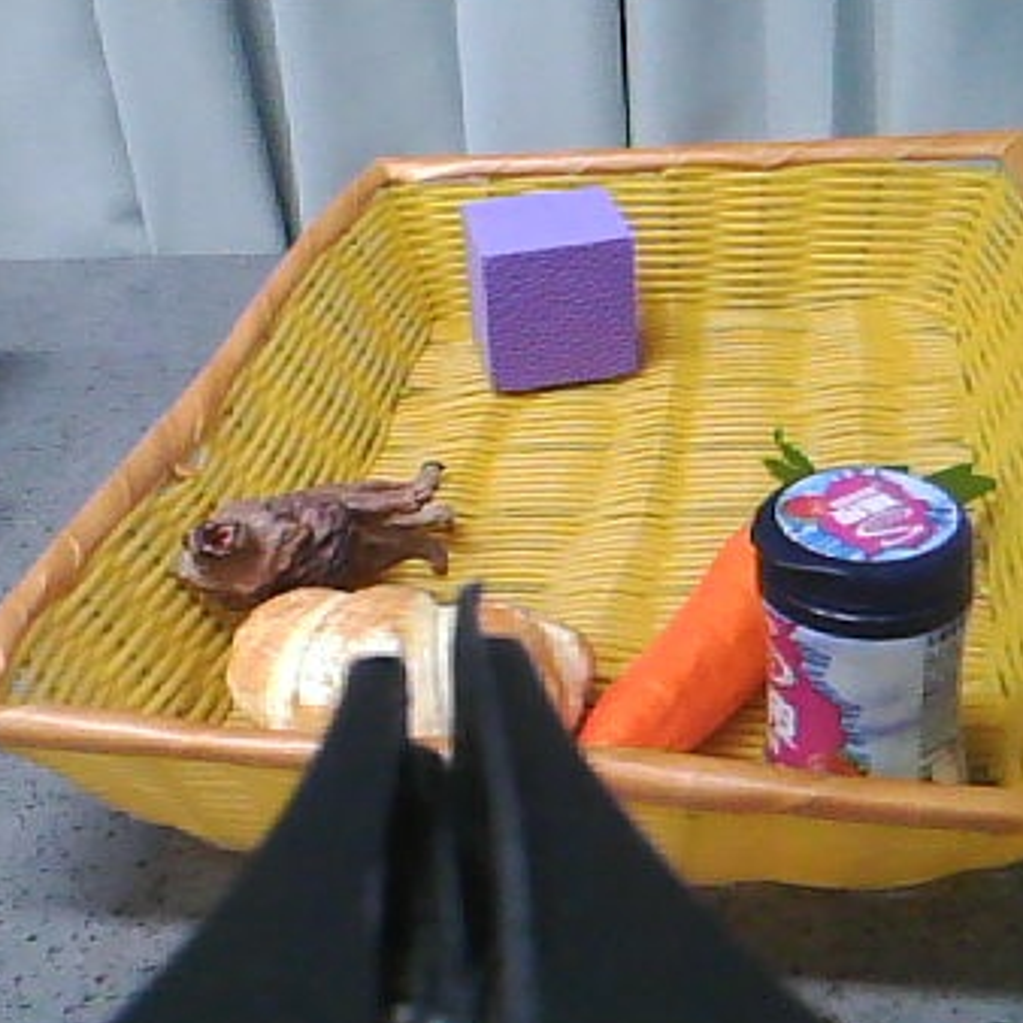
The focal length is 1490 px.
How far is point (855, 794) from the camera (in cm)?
29.7
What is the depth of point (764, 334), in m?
0.62
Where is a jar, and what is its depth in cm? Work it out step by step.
Position in the image: (864, 549)
Edge pixels: (770, 624), (963, 624)
Apparent size = 963 - 770 = 193 px
True size: about 4.2 cm
Distance = focal length * true size / apparent size = 1490 * 4.2 / 193 = 32.4 cm
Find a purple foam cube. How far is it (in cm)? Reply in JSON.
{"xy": [555, 267], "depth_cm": 56.8}
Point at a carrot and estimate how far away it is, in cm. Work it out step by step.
Position in the image: (703, 664)
Edge pixels: (661, 632), (746, 699)
Apparent size = sqrt((746 - 661)^2 + (699 - 632)^2) = 108 px
True size: about 2.7 cm
Distance = focal length * true size / apparent size = 1490 * 2.7 / 108 = 37.3 cm
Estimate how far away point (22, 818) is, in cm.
41.2
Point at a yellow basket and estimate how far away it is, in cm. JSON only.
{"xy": [879, 298], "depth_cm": 62.7}
